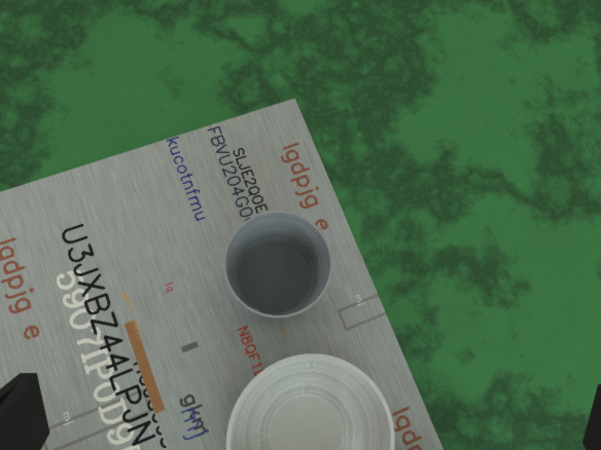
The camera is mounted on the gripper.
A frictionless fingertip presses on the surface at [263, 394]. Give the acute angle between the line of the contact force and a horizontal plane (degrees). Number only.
44

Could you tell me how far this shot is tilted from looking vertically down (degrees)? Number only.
15

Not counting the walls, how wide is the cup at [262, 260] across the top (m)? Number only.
0.060

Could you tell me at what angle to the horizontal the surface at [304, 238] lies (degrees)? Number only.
83

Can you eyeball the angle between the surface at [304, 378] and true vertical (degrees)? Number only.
50

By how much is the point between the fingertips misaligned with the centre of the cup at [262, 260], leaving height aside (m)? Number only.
0.067

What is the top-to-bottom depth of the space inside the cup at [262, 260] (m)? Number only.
0.053

